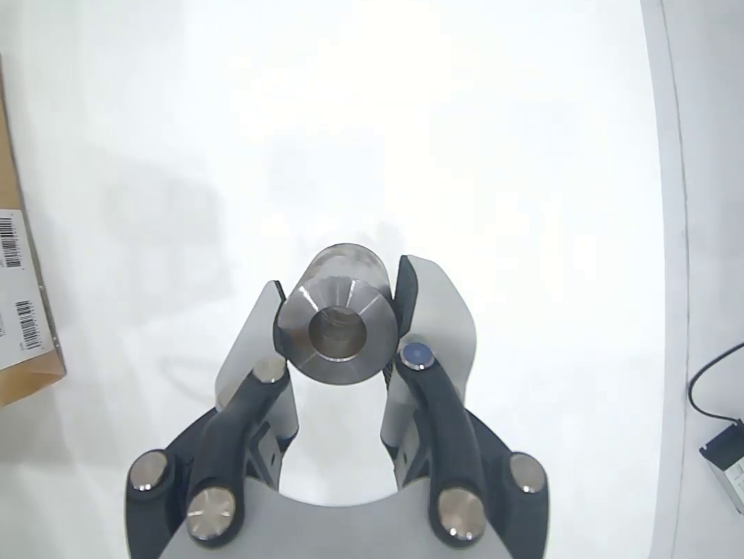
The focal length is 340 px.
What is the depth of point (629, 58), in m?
0.164
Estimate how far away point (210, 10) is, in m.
0.183
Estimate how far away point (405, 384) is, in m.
0.082
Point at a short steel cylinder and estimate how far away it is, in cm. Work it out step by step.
Location: (341, 322)
Edge pixels: (276, 326), (391, 305)
Apparent span = sqrt((391 - 276)^2 + (326 - 305)^2) = 117 px
True span ≈ 3.4 cm
Depth = focal length * true span / apparent span = 340 * 3.4 / 117 = 9.9 cm
